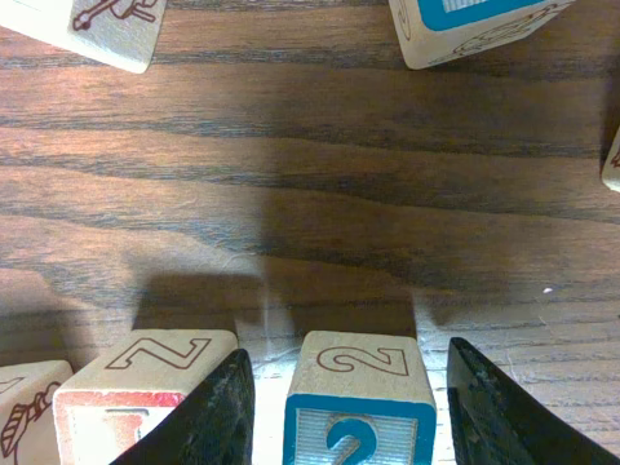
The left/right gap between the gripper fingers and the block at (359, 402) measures 0.004 metres right.
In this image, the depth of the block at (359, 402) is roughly 0.078 metres.
